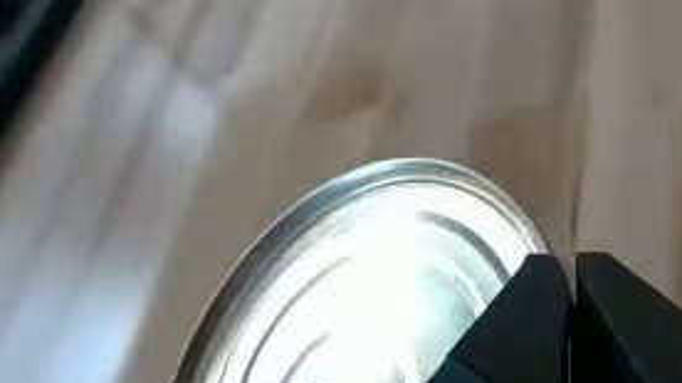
Query: Is the camera more than 0.047 m away from the spot at pixel (621, 287)? Yes or no?
Result: Yes.
Query: distance the spot at pixel (483, 109) and the silver pull-tab lid at (352, 324)
Give it in m. Tell me briefly.
Result: Just about 0.08 m.
Query: Based on this photo, what's the distance between the spot at pixel (317, 282) and the spot at pixel (169, 139)? Give it in m. Tell me briefly.
Result: Around 0.15 m.
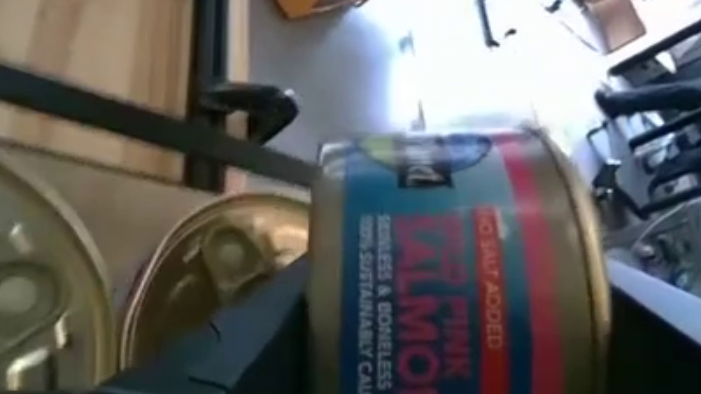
Query: Is the camera more than 0.048 m away from the spot at pixel (314, 316)? Yes or no?
Result: Yes.
Query: distance the spot at pixel (582, 35) and the spot at pixel (446, 281)
Give it in m. Tell me briefly.
Result: Just about 4.21 m.
Query: Based on this photo, what's the distance between the spot at pixel (125, 258) and the red-and-blue salmon can at (456, 316)? Give it in m. Tell me briefly.
Result: Around 0.28 m.
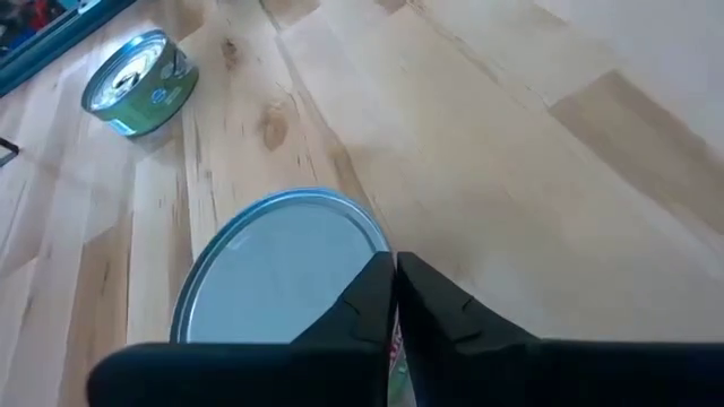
Query: Is the camera more than 0.2 m away from the plain silver lid at (283, 271)? Yes or no?
Result: No.
Query: distance the spot at pixel (19, 372) and the plain silver lid at (283, 271)
Give it in m. Tell me briefly.
Result: Just about 0.19 m.
Query: Based on this photo, what's the distance between the spot at pixel (119, 285) and the spot at pixel (163, 182)? Give it in m. Tell me briefly.
Result: Around 0.07 m.
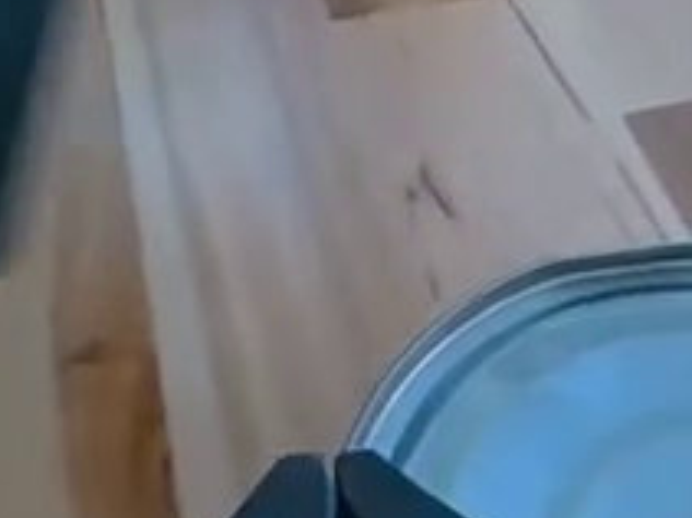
Query: Is the camera more than 0.08 m away from the spot at pixel (368, 427)? Yes or no?
Result: Yes.
Query: distance the spot at pixel (464, 342) and the spot at pixel (214, 277)
Give it in m. Tell me briefly.
Result: Just about 0.05 m.
Query: Based on this photo, what's the distance between the spot at pixel (529, 411) and the spot at pixel (218, 44)? Give it in m. Tell me briefly.
Result: Around 0.11 m.
